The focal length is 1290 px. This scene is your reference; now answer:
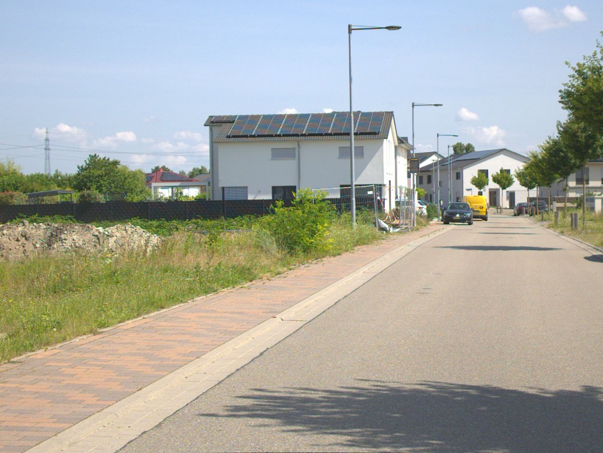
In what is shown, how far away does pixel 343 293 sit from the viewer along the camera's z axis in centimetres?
2025

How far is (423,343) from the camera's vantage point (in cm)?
1377

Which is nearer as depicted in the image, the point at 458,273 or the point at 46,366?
the point at 46,366

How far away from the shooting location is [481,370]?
38.7 ft

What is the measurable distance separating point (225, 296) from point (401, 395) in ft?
30.4

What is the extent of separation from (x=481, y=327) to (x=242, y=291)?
5.87m

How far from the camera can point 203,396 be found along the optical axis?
32.9ft

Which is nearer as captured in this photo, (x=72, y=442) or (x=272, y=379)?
(x=72, y=442)

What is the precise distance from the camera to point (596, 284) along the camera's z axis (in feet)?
75.3

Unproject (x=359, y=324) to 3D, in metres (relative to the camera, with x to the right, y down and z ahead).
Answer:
(0.70, 1.18, 15.57)

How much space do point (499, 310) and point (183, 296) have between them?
4401 mm

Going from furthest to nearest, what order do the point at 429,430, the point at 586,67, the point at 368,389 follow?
the point at 586,67 → the point at 368,389 → the point at 429,430

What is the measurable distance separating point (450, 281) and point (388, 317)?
21.9ft

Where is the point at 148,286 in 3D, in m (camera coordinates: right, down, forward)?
(-2.36, 0.92, 19.95)

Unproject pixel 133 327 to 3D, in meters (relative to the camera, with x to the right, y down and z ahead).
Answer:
(-1.93, 1.15, 14.89)

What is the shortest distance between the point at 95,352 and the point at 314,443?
15.5ft

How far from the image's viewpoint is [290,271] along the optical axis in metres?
24.9

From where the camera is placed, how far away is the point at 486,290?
21212 mm

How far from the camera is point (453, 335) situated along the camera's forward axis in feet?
47.7

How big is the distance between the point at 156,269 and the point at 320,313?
6665 millimetres

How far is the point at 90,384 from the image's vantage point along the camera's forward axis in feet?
34.3

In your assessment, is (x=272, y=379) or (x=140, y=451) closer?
(x=140, y=451)

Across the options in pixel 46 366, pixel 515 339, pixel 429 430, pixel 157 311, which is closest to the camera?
pixel 429 430
